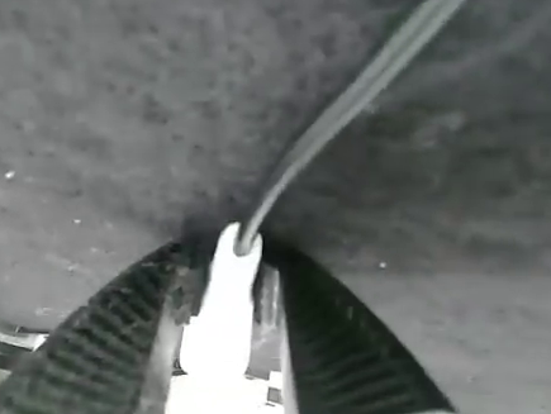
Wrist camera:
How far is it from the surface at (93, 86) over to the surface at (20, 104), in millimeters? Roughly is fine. approx. 16 millimeters
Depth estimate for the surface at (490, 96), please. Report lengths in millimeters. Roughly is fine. approx. 68 millimeters
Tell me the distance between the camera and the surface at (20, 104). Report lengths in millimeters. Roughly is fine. approx. 88 millimeters
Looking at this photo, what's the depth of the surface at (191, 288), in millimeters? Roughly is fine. approx. 120 millimeters
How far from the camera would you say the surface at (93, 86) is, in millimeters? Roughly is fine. approx. 80 millimeters
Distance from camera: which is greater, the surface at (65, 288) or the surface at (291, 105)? the surface at (65, 288)
